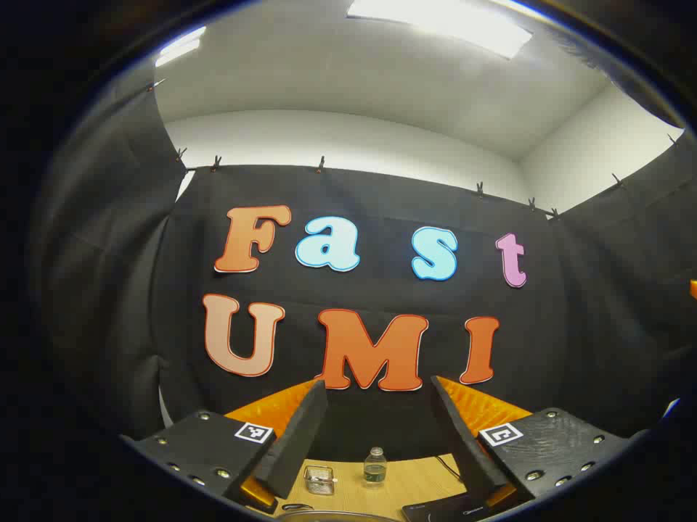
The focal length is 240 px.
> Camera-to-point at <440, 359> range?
Approximately 62.1 cm.
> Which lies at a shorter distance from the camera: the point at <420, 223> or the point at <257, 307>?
That's the point at <257, 307>.
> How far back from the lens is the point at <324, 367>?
The depth is 59.9 cm.
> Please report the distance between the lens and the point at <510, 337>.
67.6 cm or so.
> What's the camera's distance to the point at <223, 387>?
About 57.0 cm.
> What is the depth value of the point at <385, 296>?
Somewhere near 69.0 cm.
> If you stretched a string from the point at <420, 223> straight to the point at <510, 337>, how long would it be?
Looks like 61.3 cm.
